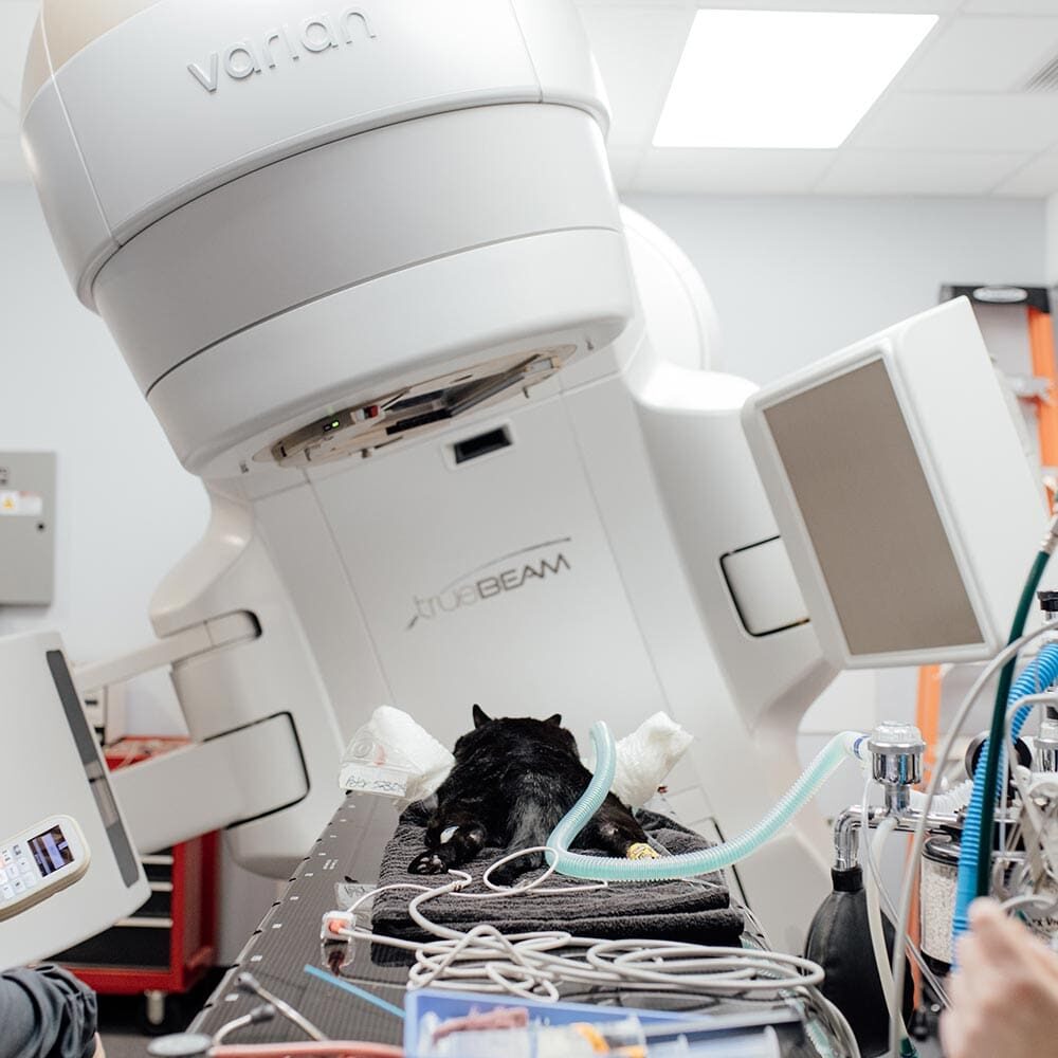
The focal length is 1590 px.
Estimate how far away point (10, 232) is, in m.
5.22
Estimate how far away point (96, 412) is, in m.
5.20
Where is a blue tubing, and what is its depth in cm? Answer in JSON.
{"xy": [685, 860], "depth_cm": 175.6}
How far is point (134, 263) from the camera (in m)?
1.82
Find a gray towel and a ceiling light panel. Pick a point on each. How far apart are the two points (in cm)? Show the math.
Gray towel: pixel (566, 911), depth ~ 169.2 cm
Ceiling light panel: pixel (783, 77), depth ~ 448.0 cm
Difference in the image plane ~ 181.5 cm
Depth difference = 448.0 - 169.2 = 278.8 cm
Total distance = sqrt(difference in the image plane**2 + depth difference**2) = sqrt(181.5**2 + 278.8**2) = 332.7 cm
